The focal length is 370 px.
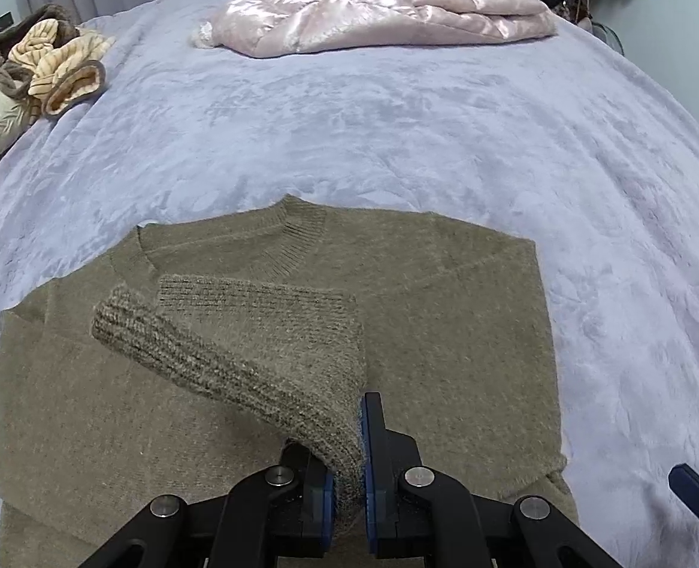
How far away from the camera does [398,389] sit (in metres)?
0.198

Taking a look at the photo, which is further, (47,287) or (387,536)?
(47,287)

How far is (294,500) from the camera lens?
2.80 inches

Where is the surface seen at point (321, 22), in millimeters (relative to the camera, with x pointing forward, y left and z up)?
(441, 41, 383)

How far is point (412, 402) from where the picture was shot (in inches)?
7.63

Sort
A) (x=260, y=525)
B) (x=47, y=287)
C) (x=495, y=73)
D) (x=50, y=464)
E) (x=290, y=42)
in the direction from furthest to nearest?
(x=290, y=42) → (x=495, y=73) → (x=47, y=287) → (x=50, y=464) → (x=260, y=525)

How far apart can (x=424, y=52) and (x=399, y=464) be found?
0.531 meters

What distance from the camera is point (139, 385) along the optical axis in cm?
20.6

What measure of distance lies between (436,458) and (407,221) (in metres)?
0.160

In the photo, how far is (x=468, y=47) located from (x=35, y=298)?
25.20 inches

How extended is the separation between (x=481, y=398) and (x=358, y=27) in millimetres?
496

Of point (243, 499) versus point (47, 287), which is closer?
point (243, 499)

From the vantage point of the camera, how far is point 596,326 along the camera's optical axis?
0.720 ft

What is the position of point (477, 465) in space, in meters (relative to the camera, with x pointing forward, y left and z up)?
(0.169, -0.067, -0.094)

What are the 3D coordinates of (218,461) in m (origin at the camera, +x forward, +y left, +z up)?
(0.181, 0.074, -0.098)

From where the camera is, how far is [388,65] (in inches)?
16.05

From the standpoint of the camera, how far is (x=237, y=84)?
41.6cm

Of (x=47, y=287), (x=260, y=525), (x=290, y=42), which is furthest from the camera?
(x=290, y=42)

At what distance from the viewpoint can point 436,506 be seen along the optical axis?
6.4 centimetres

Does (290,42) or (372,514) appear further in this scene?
(290,42)

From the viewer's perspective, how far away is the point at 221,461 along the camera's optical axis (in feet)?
0.592

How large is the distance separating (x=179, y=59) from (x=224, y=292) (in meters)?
0.587

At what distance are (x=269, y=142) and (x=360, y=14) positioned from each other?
0.924 feet
